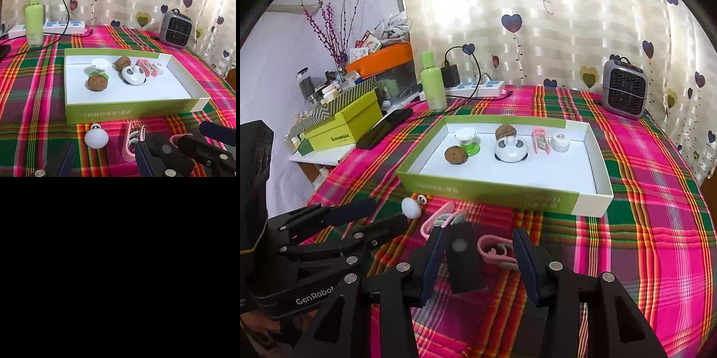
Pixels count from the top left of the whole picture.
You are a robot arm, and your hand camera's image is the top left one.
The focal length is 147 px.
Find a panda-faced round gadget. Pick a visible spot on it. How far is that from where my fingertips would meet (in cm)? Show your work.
Where the fingertips would meet: at (104, 145), depth: about 13.1 cm
Panda-faced round gadget: at (134, 74), depth: about 24.6 cm
Forward = object depth - fingertip depth = 24.6 - 13.1 = 11.5 cm
Right of the fingertips: about 5.2 cm
Down from the fingertips: about -9.2 cm
Straight-line distance = sqrt(forward^2 + right^2 + down^2) = sqrt(11.5^2 + 5.2^2 + (-9.2)^2) = 15.6 cm
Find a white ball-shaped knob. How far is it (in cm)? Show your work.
Location: (96, 139)
Edge pixels: (87, 131), (106, 144)
Apparent span = sqrt((106 - 87)^2 + (144 - 131)^2) = 23 px
True span: about 2.5 cm
Depth = focal length * true span / apparent span = 147 * 2.5 / 23 = 16.0 cm
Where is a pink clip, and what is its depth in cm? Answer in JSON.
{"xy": [128, 141], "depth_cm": 15.8}
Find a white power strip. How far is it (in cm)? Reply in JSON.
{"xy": [56, 28], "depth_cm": 37.5}
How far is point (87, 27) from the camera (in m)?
0.461
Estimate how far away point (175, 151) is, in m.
0.147
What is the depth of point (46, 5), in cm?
44.4
